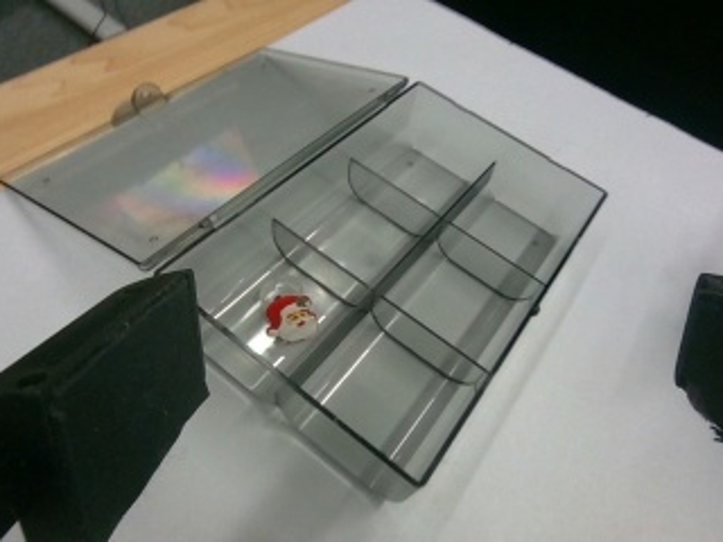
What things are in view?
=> Divided plastic box, Santa trinket, table, gripper fingers
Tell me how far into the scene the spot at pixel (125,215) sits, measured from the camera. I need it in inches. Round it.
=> 10 in
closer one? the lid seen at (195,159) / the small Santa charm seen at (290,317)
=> the small Santa charm
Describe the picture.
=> An open, smoky clear plastic box with six compartments sits on a white surface between dark gripper fingers, with a small Santa face trinket in one compartment.
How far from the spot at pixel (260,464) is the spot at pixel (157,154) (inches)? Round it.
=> 7 in
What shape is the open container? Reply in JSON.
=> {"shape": "rectangular"}
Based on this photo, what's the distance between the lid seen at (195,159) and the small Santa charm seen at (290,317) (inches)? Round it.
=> 5 in
